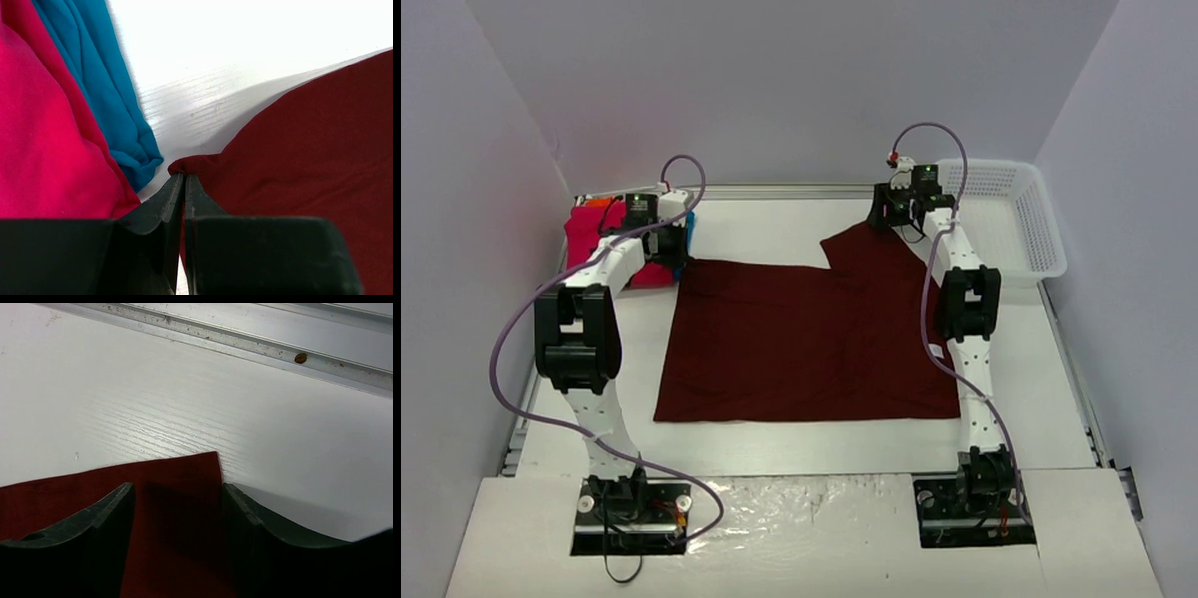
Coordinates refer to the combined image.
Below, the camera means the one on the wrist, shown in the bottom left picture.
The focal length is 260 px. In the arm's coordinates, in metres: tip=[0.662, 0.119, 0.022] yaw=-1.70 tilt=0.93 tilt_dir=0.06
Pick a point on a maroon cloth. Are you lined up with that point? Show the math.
Maroon cloth: at (53, 493)
Spot straight below the gripper: (181, 487)
Error right in the picture ≈ -0.092 m
Error up in the picture ≈ -0.006 m
Picture right, in the arm's axes = (cos(yaw), sin(yaw)) = (cos(-1.70), sin(-1.70)) = (-0.129, -0.992)
Picture up, in the arm's axes = (-sin(yaw), cos(yaw)) = (0.992, -0.129)
Move = error right * picture right + error up * picture up = -0.092 * (-0.129, -0.992) + (-0.006) * (0.992, -0.129) = (0.006, 0.092) m
Goal = tip + move = (0.662, 0.119) + (0.006, 0.092) = (0.668, 0.211) m
Distance to move = sqrt(0.006^2 + 0.092^2) = 0.092 m
Lined up (within 0.02 m)? 0.092 >= 0.02, so no
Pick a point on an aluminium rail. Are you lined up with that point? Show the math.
Aluminium rail: at (233, 339)
Spot straight below the gripper: (181, 487)
Error right in the picture ≈ 0.033 m
Error up in the picture ≈ 0.089 m
Picture right, in the arm's axes = (cos(yaw), sin(yaw)) = (cos(-1.70), sin(-1.70)) = (-0.129, -0.992)
Picture up, in the arm's axes = (-sin(yaw), cos(yaw)) = (0.992, -0.129)
Move = error right * picture right + error up * picture up = 0.033 * (-0.129, -0.992) + 0.089 * (0.992, -0.129) = (0.084, -0.044) m
Goal = tip + move = (0.662, 0.119) + (0.084, -0.044) = (0.746, 0.075) m
Distance to move = sqrt(0.084^2 + (-0.044)^2) = 0.095 m
Lined up (within 0.02 m)? 0.095 >= 0.02, so no
